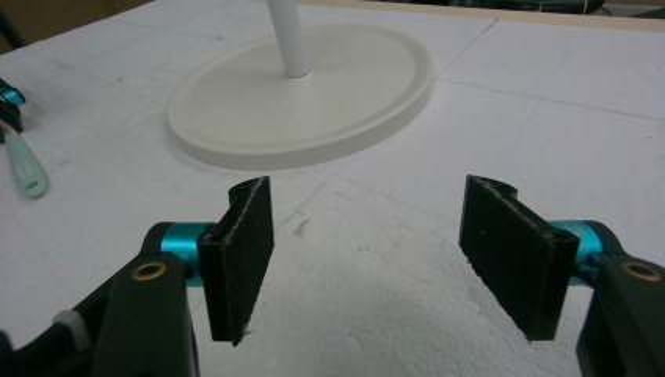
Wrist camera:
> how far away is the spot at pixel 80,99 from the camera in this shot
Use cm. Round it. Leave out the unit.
33
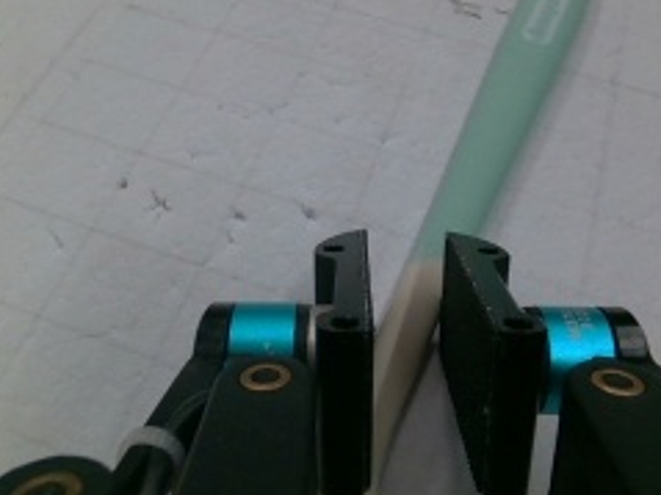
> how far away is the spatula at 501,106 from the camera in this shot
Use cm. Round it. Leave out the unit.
14
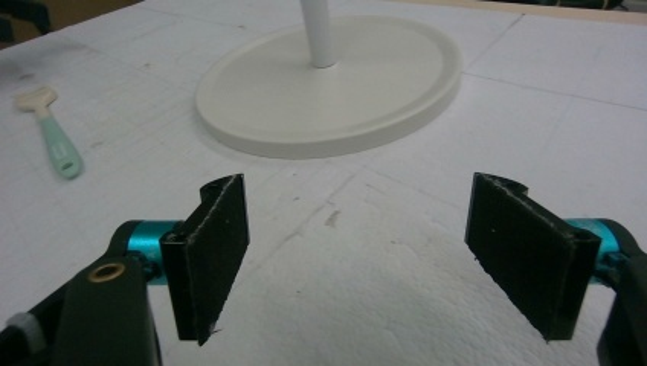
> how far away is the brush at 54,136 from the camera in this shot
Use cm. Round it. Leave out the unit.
26
